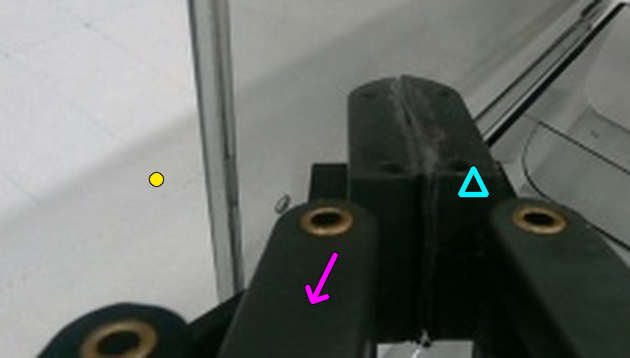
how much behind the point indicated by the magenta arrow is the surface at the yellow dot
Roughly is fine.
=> 115 mm
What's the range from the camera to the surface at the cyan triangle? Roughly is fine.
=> 81 mm
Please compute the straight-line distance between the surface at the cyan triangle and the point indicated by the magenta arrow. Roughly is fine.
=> 31 mm
